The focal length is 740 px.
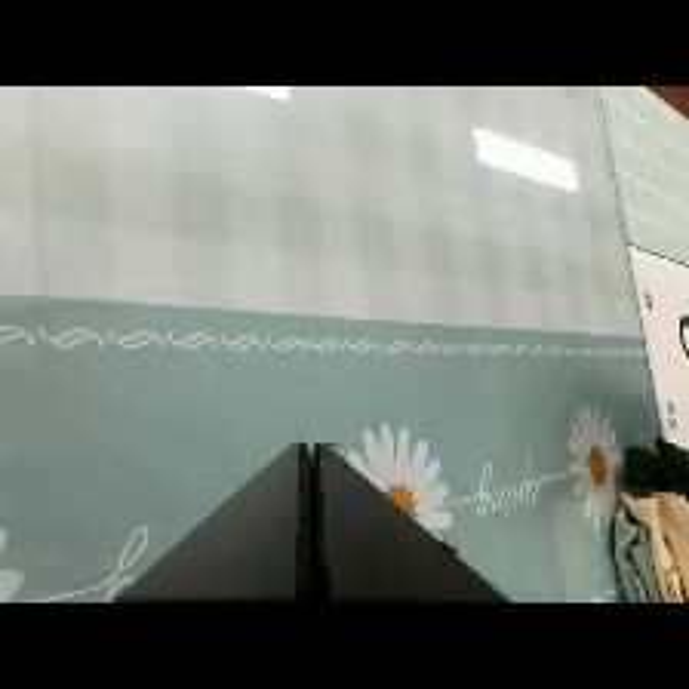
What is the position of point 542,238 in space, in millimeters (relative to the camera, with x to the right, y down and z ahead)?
(216, -115, 720)

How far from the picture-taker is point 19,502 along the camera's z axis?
12.31 inches

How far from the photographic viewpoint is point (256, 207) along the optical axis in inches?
17.53

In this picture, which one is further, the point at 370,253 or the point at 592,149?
the point at 592,149

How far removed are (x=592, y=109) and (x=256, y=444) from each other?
0.682m

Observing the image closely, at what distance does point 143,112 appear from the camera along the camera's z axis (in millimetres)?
397

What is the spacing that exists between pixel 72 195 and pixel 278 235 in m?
0.136

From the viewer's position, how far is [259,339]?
1.405ft

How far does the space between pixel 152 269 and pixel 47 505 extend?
130mm

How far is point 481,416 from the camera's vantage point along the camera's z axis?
58.1 centimetres

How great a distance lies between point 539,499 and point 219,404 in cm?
34.0

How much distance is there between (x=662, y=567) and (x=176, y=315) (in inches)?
20.86

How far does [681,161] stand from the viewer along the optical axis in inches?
43.47

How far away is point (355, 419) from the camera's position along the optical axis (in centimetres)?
47.4

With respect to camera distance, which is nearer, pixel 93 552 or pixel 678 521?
pixel 93 552

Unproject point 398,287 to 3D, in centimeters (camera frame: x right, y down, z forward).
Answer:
(5.6, -5.0, 53.4)

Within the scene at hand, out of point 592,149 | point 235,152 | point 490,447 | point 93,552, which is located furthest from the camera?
point 592,149

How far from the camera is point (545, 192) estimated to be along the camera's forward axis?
0.743m

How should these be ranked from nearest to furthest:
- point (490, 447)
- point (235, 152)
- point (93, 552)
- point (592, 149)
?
point (93, 552)
point (235, 152)
point (490, 447)
point (592, 149)

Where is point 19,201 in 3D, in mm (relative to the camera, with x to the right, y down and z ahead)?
(-137, -71, 337)

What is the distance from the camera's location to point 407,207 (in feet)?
1.839

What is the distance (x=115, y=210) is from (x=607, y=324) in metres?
0.590

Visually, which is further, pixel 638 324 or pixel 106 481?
pixel 638 324
